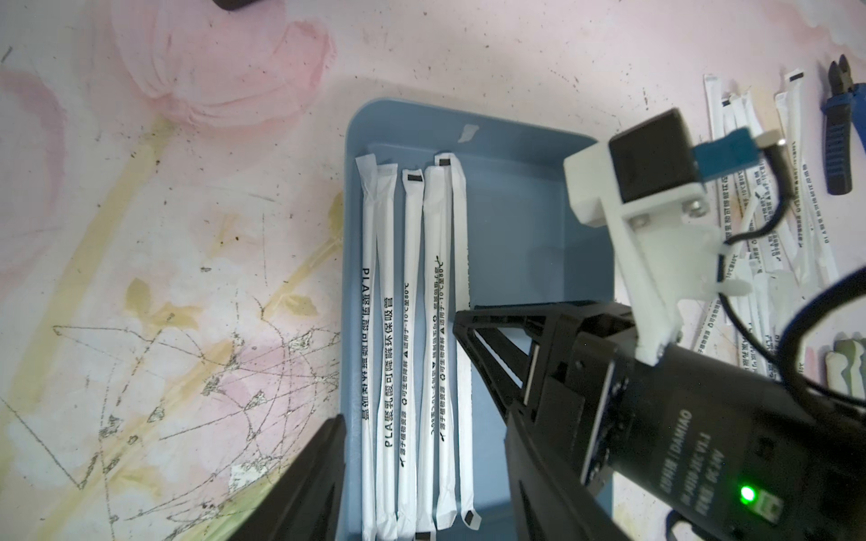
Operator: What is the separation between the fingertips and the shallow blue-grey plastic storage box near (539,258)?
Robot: approx 17.5 cm
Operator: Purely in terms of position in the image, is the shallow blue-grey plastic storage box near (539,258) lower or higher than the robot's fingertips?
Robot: higher
